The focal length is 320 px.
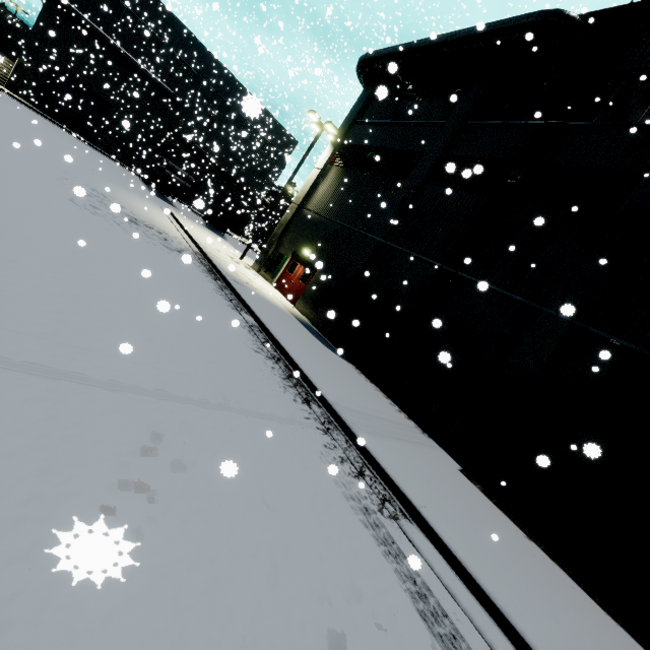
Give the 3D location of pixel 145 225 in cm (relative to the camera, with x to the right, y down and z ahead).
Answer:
(-755, -417, 1370)

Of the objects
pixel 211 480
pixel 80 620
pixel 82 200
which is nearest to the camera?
pixel 80 620

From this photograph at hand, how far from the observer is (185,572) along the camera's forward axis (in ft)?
8.22

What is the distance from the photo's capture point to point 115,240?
9.20m

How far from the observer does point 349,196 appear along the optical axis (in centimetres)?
1720

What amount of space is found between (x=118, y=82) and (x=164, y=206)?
1890 cm

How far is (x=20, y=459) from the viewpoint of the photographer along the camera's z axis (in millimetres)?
2508

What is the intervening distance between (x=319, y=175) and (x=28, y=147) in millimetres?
13592

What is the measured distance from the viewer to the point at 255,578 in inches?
110

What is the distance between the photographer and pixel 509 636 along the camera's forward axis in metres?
4.00

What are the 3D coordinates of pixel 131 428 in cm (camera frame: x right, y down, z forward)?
(-206, 110, 345)

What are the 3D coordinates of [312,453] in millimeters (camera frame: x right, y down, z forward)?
(-207, 2091, 5289)

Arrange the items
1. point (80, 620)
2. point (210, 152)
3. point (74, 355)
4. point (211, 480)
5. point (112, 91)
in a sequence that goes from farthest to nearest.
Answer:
1. point (210, 152)
2. point (112, 91)
3. point (74, 355)
4. point (211, 480)
5. point (80, 620)

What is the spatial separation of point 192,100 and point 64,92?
38.1 feet

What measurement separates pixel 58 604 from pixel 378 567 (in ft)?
10.4

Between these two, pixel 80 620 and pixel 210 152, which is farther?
pixel 210 152

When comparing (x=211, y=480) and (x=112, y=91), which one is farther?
(x=112, y=91)

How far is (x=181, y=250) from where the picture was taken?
538 inches

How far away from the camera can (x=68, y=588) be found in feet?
6.61

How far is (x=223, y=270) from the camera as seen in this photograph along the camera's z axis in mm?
13688

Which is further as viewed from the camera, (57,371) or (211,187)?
(211,187)

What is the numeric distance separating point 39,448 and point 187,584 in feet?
5.37

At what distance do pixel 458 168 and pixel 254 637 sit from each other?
49.0ft
